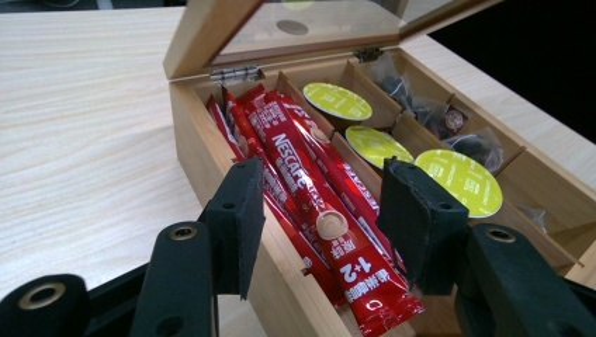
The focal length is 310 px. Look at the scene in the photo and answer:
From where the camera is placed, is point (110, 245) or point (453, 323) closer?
point (453, 323)

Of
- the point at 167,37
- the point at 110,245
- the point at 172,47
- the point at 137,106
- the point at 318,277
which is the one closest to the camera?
the point at 318,277

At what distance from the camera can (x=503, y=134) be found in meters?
0.239

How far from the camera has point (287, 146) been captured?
0.561 ft

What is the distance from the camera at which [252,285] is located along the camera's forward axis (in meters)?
0.174

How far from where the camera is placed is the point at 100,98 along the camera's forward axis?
280 millimetres

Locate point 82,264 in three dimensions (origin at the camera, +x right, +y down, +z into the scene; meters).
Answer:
(-0.130, 0.059, 0.184)

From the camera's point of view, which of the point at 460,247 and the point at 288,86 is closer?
the point at 460,247

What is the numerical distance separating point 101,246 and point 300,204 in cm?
13.6

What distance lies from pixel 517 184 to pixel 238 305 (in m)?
0.229

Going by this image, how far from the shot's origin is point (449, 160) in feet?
0.633

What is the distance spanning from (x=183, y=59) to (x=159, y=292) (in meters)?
0.148

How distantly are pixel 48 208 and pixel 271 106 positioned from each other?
6.50 inches

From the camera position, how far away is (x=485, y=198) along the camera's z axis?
175 mm

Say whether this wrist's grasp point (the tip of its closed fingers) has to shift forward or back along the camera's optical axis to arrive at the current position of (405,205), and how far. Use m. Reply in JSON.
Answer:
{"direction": "back", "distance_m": 0.030}

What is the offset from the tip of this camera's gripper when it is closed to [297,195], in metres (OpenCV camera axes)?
(-0.010, 0.008, 0.044)

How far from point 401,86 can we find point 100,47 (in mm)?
322

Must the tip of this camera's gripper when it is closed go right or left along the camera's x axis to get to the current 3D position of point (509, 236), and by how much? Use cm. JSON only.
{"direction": "right", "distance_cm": 3.4}

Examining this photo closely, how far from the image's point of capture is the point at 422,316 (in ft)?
0.585

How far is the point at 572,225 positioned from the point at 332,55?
221 mm

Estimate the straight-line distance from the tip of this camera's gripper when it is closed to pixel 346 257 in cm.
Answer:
4.1

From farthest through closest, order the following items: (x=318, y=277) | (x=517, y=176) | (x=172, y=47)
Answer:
1. (x=517, y=176)
2. (x=172, y=47)
3. (x=318, y=277)

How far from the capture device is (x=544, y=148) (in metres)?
0.373

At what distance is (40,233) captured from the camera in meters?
0.190

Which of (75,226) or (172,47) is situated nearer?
(172,47)

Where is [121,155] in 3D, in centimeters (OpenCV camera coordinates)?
(-14.0, -1.0, 24.3)

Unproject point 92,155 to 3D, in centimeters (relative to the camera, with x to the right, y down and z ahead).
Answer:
(-16.1, -1.0, 23.7)
